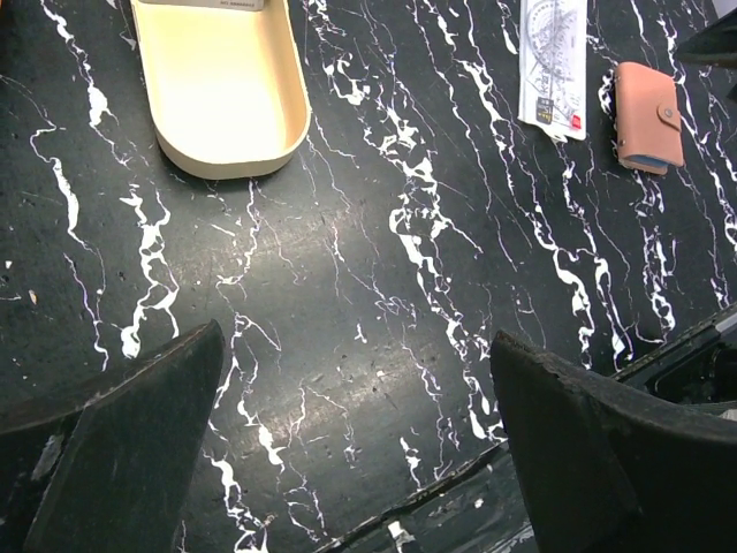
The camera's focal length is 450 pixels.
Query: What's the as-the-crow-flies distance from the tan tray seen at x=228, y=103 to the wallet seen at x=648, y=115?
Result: about 41.9 centimeters
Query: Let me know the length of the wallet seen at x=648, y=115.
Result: about 11.0 centimeters
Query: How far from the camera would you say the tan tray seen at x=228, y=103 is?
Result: about 33.2 centimeters
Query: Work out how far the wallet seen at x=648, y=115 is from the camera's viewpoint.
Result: about 46.2 centimeters
